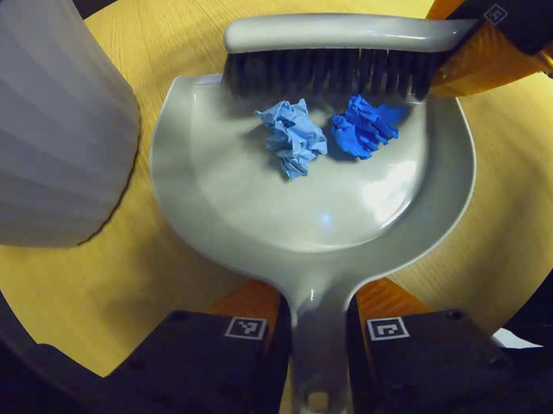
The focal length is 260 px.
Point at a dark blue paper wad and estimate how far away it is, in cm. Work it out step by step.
Position in the image: (363, 125)
Opposite edges: (332, 120), (397, 137)
Span in the image = √((397 - 332)² + (137 - 120)²) = 67 px
Physical span ≈ 3.9 cm
Distance = focal length · physical span / span in the image = 260 · 3.9 / 67 = 15.1 cm
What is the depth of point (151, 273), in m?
0.138
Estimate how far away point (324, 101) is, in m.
0.143
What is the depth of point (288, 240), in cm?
14.3
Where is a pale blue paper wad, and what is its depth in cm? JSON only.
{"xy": [292, 137], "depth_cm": 13.3}
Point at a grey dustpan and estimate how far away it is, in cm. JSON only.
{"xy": [252, 201], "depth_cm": 14.7}
